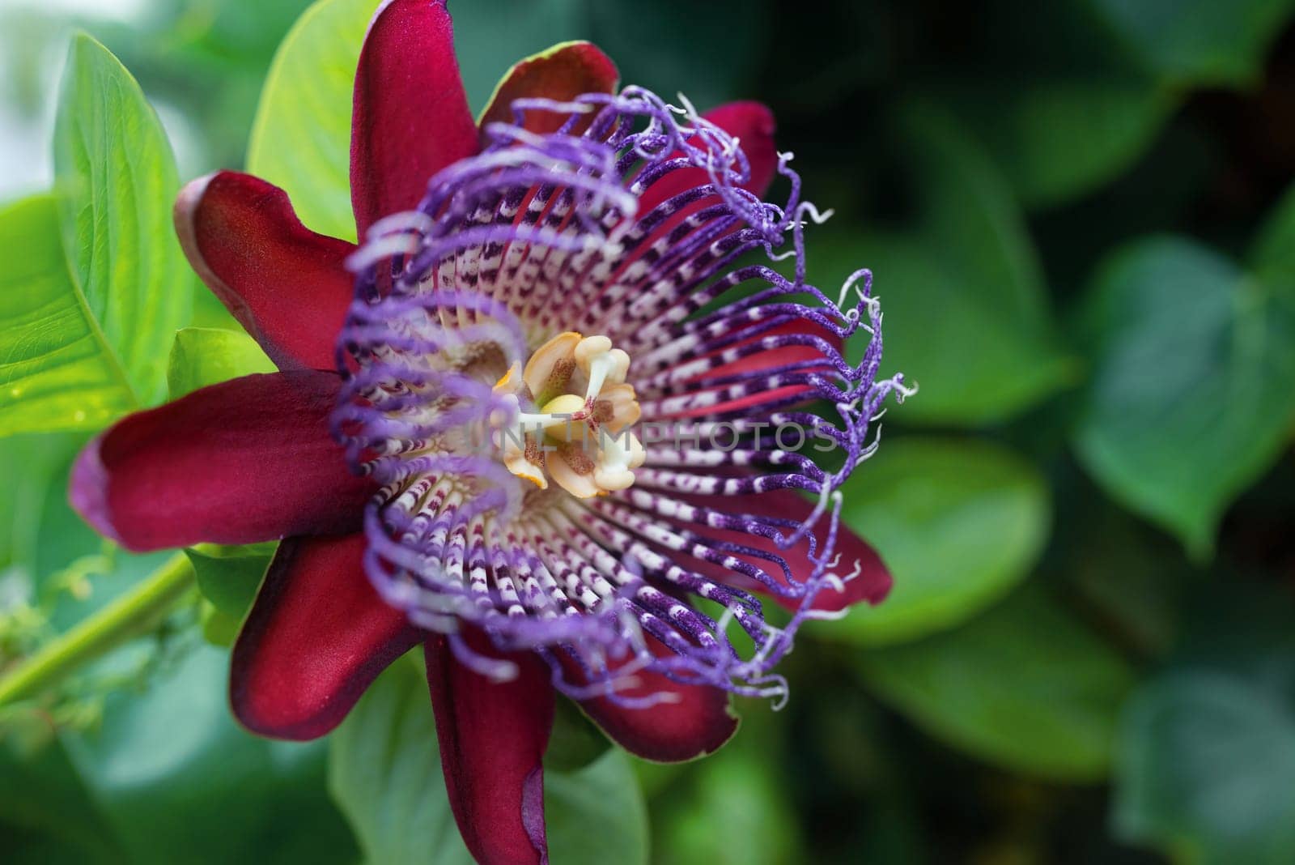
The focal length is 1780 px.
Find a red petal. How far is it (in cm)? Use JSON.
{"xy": [222, 466], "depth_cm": 19.6}
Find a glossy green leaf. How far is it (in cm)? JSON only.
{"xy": [120, 216], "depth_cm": 21.1}
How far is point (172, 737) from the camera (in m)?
0.277
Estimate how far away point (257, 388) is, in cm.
20.0
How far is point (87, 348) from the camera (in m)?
0.213
